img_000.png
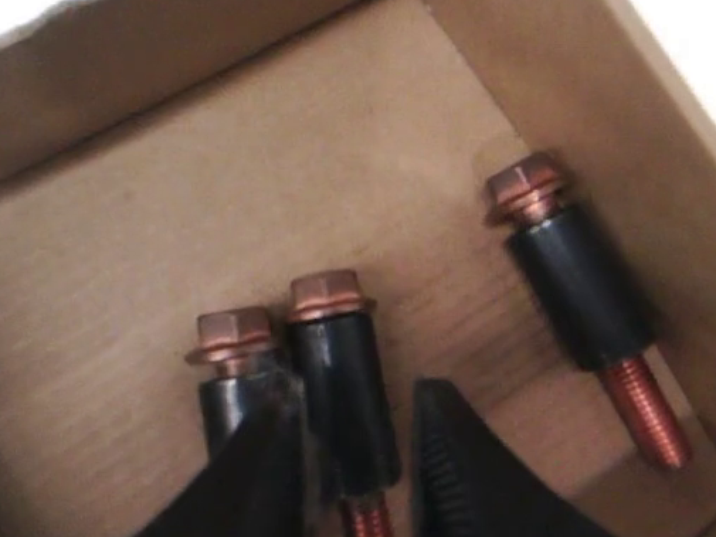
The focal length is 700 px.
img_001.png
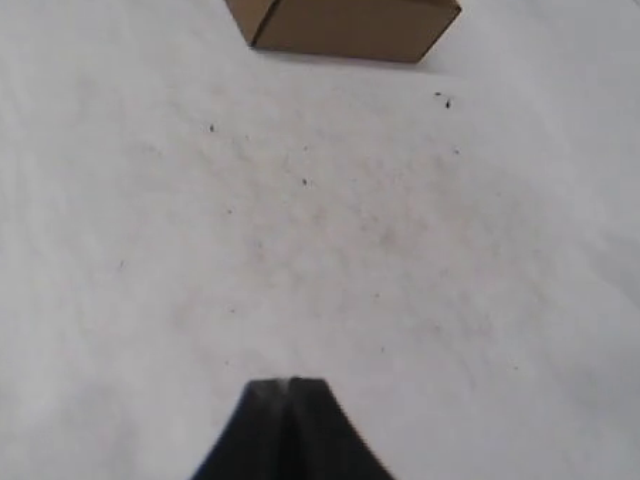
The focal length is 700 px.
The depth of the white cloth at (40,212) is 27 cm.
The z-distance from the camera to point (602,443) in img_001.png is 36 cm.
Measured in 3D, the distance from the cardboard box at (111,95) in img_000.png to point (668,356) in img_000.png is 14 cm.
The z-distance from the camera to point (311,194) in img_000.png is 17 cm.
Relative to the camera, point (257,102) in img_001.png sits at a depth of 38 cm.
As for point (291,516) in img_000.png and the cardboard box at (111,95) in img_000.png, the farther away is the cardboard box at (111,95) in img_000.png.
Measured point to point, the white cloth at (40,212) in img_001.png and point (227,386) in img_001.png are 10 cm apart.
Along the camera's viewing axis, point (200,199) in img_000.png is 16 cm out.
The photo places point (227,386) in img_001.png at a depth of 27 cm.
